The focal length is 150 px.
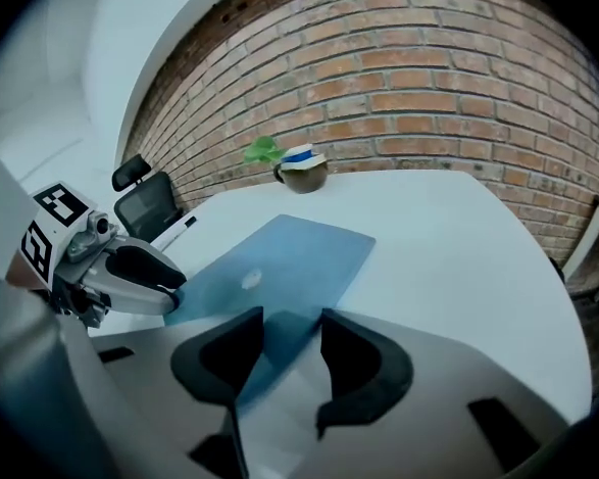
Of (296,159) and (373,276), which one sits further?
(296,159)

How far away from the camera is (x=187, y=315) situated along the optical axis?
4.93 inches

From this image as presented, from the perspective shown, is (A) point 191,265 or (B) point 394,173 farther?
(B) point 394,173

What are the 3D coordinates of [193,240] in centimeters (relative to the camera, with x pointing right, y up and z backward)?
(-22.3, -0.3, -28.6)

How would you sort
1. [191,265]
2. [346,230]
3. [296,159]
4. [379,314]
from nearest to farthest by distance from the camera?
[379,314] < [346,230] < [191,265] < [296,159]

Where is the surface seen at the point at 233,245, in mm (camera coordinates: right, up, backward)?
(-104, -10, -230)

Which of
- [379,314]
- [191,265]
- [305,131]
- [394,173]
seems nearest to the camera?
[379,314]

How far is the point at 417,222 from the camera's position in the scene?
0.545ft

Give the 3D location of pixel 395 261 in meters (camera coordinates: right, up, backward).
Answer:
(0.092, -0.022, -0.134)

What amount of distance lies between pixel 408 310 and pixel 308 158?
27.7 centimetres

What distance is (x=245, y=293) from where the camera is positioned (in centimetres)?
13.2

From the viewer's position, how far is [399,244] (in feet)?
0.488

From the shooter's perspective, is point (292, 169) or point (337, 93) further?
point (337, 93)

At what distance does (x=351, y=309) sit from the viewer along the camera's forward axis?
113mm

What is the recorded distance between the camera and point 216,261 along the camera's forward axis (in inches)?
6.46

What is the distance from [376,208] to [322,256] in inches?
5.00

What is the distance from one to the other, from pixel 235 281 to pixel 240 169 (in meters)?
0.606

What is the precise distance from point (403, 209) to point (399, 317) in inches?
6.11

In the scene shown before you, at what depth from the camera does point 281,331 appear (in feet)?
0.354

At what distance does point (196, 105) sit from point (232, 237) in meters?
0.694

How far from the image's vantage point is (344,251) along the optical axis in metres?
0.142

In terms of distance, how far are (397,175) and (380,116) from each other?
0.190 meters

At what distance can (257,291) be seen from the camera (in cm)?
13.1
